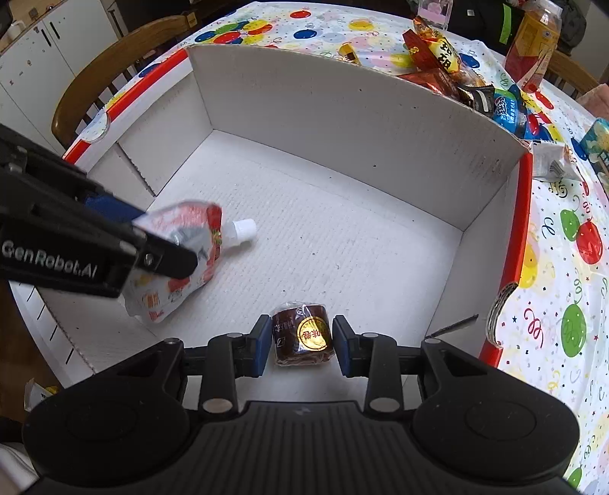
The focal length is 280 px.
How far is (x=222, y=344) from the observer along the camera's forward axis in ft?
0.287

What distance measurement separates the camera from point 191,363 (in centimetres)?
8.4

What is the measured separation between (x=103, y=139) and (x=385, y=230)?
235mm

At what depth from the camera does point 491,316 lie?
10.2 centimetres

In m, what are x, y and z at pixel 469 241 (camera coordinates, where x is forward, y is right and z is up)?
(0.188, 0.127, 0.010)

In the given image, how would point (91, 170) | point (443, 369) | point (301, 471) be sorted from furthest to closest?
point (91, 170), point (443, 369), point (301, 471)

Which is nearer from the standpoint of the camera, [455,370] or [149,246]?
[455,370]

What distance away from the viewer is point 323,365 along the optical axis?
0.189 m

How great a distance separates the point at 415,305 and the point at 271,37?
453 millimetres

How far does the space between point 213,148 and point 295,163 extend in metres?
0.091

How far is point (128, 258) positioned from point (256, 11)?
0.632 metres

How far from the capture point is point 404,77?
9.69 inches

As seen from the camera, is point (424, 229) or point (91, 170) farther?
point (424, 229)

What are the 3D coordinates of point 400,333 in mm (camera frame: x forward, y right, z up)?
(193, 72, -58)

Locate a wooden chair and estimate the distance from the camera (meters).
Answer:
(95,76), 0.411 meters

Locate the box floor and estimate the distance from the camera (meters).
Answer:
(324, 236), 0.225 meters

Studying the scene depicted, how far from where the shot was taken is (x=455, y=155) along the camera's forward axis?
16.4cm

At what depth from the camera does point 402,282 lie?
0.207 m

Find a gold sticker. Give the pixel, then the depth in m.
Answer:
(304,335), 0.141 m

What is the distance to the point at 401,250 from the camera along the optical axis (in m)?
0.216

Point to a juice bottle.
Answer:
(533, 41)
